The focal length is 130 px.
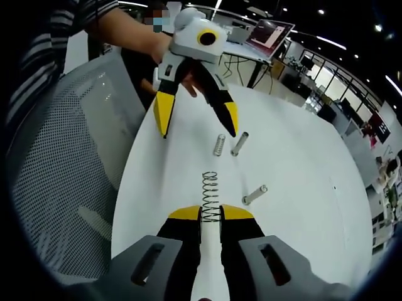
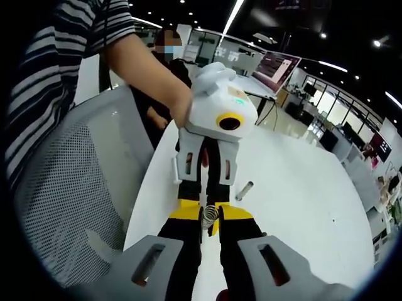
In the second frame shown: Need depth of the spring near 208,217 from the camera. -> 116 mm
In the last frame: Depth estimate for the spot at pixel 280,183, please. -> 336 mm
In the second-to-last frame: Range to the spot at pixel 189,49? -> 146 mm
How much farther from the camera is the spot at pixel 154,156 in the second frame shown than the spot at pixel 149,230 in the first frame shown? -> 156 mm
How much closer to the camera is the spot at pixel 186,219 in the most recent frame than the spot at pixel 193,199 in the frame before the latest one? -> 112 mm
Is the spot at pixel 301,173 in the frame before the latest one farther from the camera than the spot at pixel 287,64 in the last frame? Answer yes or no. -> no
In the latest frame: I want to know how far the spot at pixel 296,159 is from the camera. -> 465 mm
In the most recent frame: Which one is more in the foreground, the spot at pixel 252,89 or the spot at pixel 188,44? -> the spot at pixel 252,89
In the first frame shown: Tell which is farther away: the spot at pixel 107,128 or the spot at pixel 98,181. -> the spot at pixel 107,128
